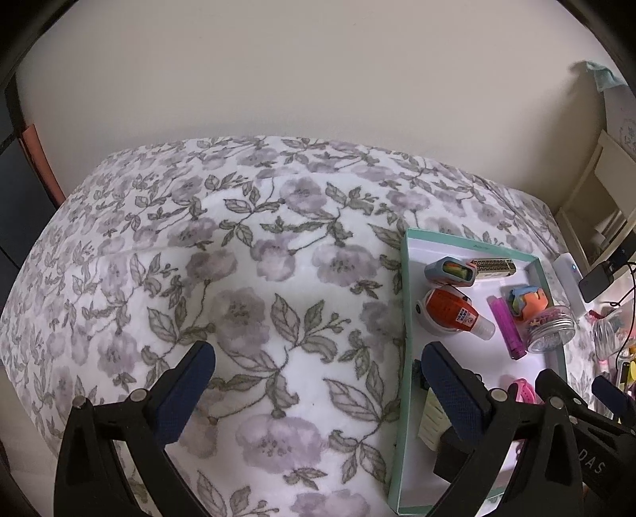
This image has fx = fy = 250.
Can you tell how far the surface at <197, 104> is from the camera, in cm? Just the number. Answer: 41.1
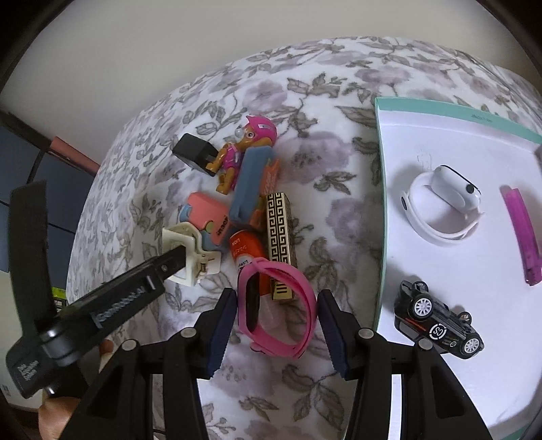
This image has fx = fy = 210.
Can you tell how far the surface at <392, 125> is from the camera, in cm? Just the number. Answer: 14.5
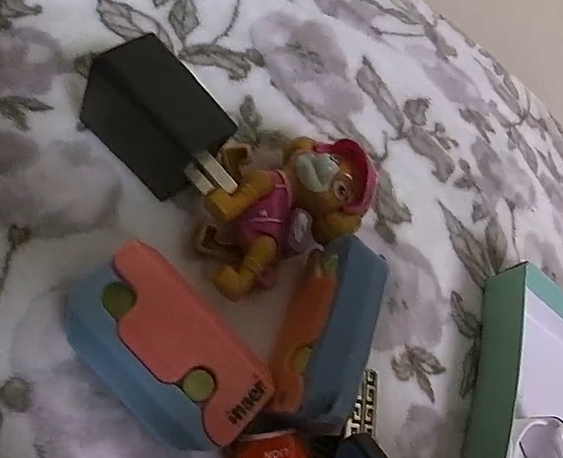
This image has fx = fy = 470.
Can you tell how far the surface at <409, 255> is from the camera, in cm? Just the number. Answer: 22.6
